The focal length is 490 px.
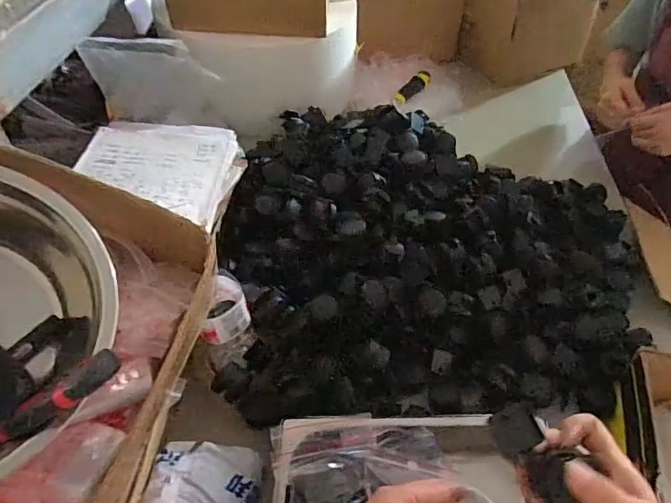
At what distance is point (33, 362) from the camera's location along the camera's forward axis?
412 mm

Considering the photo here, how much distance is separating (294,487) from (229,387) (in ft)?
0.512

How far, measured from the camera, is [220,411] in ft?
2.177

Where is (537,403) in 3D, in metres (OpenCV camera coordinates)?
(0.266, 0.200, 0.619)

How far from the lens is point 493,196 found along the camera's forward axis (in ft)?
2.525

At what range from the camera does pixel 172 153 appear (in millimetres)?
830

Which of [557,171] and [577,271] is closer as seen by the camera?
[577,271]

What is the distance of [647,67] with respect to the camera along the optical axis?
955 millimetres

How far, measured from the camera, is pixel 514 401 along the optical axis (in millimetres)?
622

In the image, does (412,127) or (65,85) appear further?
(65,85)

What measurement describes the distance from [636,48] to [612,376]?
759mm

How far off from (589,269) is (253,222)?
540mm

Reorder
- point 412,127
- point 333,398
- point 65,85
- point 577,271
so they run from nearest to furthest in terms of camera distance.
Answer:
1. point 333,398
2. point 577,271
3. point 412,127
4. point 65,85

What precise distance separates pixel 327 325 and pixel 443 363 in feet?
0.562

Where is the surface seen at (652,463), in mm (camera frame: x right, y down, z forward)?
(348, 233, 507)

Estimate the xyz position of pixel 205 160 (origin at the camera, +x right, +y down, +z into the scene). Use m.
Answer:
(-0.212, -0.151, 0.823)

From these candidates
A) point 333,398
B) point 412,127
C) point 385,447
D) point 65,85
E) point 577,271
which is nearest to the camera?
point 385,447

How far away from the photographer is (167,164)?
80.6 centimetres

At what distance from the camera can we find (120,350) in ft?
1.358

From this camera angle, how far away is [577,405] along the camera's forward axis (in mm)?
621

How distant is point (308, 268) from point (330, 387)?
165mm

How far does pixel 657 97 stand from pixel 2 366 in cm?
115.9

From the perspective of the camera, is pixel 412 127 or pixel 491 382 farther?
pixel 412 127
